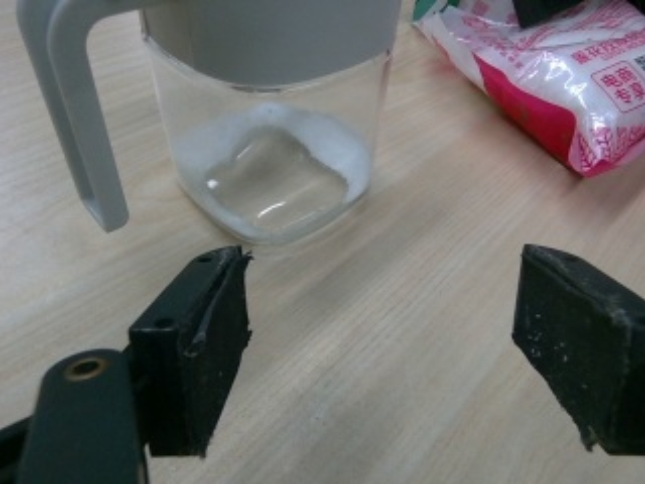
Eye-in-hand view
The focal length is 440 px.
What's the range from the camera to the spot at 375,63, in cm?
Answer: roughly 13.9 centimeters
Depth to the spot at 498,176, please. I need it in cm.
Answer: roughly 21.2 centimeters
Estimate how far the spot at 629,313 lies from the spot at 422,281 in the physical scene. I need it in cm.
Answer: roughly 9.9 centimeters
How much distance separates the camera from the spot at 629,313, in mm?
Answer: roughly 66 millimeters
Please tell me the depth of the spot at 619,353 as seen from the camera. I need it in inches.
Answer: roughly 2.5 inches
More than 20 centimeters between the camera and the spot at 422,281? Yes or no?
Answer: no
